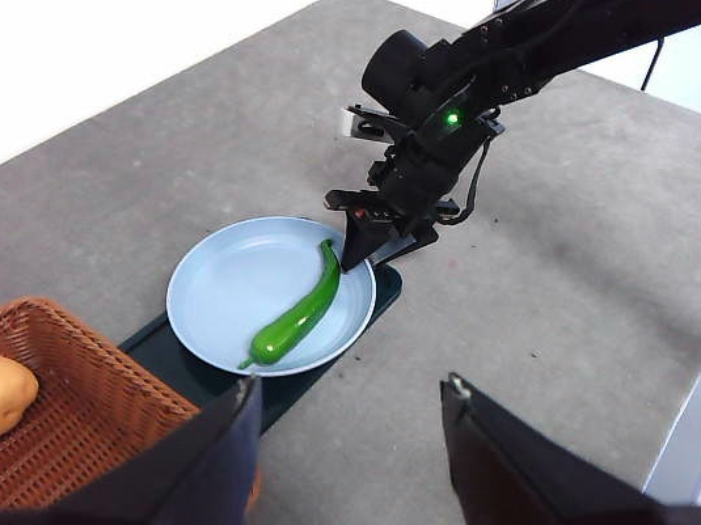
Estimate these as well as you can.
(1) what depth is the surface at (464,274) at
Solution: Maybe 627 mm.
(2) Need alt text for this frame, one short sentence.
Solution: A black robot arm reaches over a pale plate holding a green pepper on a grey table.
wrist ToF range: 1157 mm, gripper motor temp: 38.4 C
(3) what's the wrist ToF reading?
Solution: 1157 mm
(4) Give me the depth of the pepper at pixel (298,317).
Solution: Depth: 558 mm.
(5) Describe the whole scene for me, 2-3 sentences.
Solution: A black robot arm with a green light on it has its gripper at the edge of a pale blue-white plate with a long green pepper on it. The plate sits on a dark, flat item on a grey tabletop, and a brown woven basket with a yellow-orange item inside is at the left. Two dark, blurry gripper fingers show at the bottom of the view.
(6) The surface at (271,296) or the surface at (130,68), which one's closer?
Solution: The surface at (271,296) is closer to the camera.
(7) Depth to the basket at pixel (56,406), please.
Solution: The depth is 507 mm.
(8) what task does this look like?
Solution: Probably moving a pepper to or from a plate
